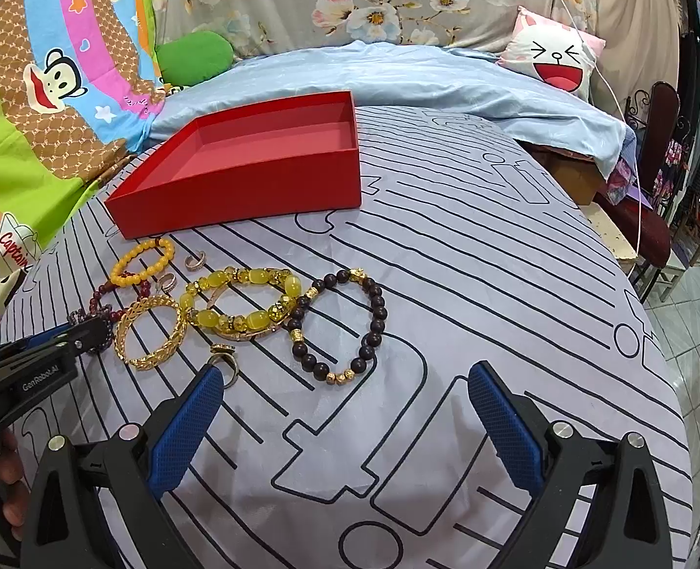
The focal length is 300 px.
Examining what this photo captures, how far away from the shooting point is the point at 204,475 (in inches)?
4.32

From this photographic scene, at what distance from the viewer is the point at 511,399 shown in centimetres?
8.2

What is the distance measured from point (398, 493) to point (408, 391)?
50 millimetres

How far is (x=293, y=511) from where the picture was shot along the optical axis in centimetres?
10.0

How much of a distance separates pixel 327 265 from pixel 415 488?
142mm

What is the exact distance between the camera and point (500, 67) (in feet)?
2.548

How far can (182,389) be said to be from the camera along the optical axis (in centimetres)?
14.3

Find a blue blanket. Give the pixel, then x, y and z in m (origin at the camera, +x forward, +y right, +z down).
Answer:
[394,82], at (0.490, 0.087, -0.392)

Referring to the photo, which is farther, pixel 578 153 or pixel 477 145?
pixel 578 153

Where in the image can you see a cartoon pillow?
[557,60]

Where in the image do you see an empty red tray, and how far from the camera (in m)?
[247,190], 0.219 m

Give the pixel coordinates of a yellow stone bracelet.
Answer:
[242, 305]

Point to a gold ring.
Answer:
(225, 353)

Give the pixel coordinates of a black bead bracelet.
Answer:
(340, 327)

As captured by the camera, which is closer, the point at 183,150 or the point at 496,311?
the point at 496,311

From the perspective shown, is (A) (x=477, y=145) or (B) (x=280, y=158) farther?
(A) (x=477, y=145)

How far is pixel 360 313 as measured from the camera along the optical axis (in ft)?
0.558

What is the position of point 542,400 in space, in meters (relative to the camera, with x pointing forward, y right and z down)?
(0.122, 0.097, 0.058)

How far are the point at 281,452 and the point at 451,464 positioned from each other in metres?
0.076

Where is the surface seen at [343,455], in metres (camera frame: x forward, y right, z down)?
(0.118, -0.003, 0.075)

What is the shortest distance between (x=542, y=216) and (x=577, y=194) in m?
0.588

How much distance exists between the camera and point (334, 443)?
12.2 centimetres

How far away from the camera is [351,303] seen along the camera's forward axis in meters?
0.176
